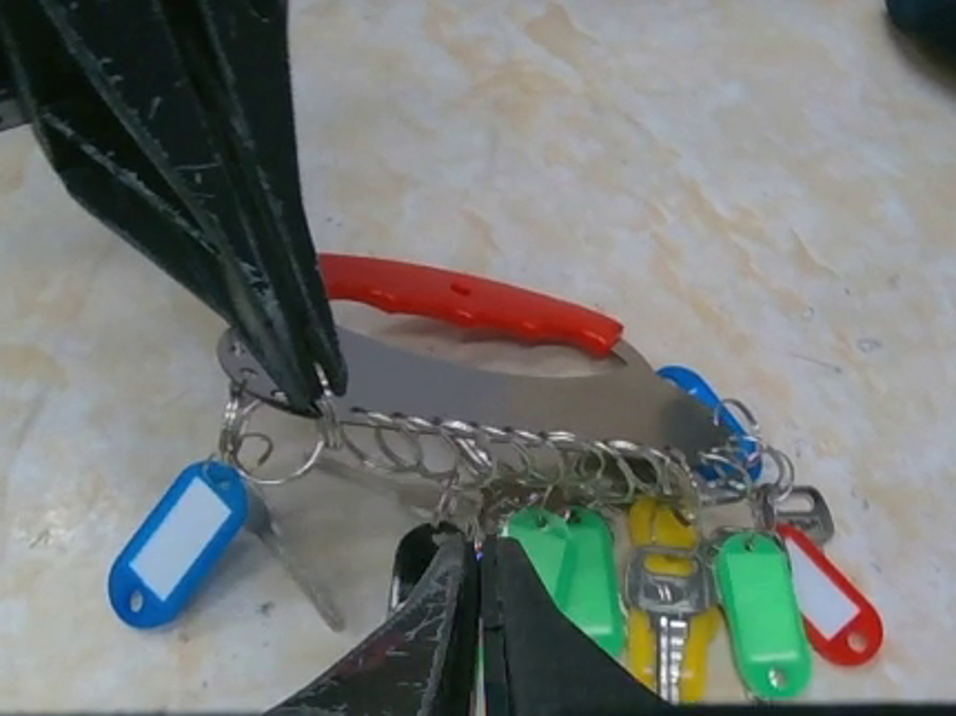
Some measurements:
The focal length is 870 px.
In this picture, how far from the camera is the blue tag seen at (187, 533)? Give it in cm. 21.7 cm from the camera.
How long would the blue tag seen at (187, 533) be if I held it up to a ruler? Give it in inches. 1.8 in.
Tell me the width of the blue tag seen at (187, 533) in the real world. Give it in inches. Something like 0.8 in.
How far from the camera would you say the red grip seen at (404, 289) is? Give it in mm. I'd say 275 mm.
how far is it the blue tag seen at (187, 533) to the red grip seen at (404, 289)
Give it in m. It's about 0.104 m.
